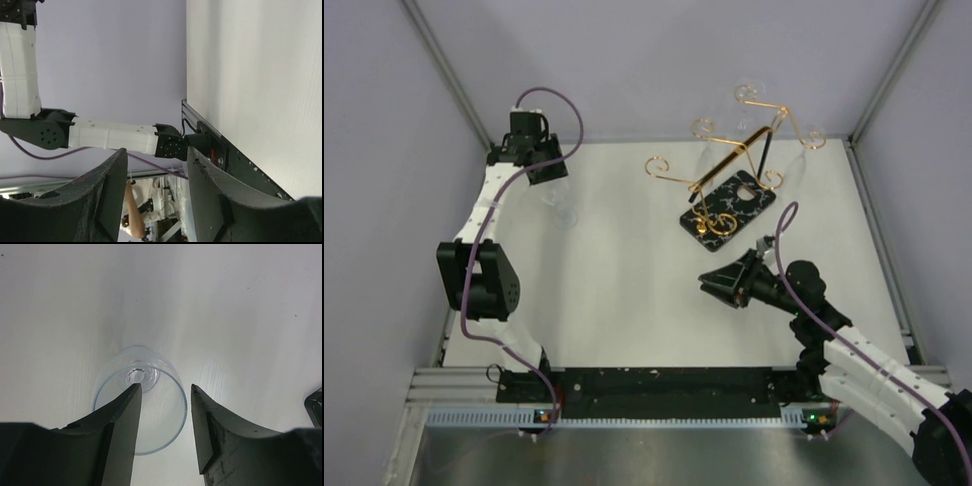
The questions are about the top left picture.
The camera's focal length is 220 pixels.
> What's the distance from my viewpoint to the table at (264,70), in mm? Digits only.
322
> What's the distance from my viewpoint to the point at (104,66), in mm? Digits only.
758
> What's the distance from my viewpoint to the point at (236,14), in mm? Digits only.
389
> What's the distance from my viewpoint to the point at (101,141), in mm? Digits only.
486
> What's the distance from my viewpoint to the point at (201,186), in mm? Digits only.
100
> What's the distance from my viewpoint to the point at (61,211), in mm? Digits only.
49
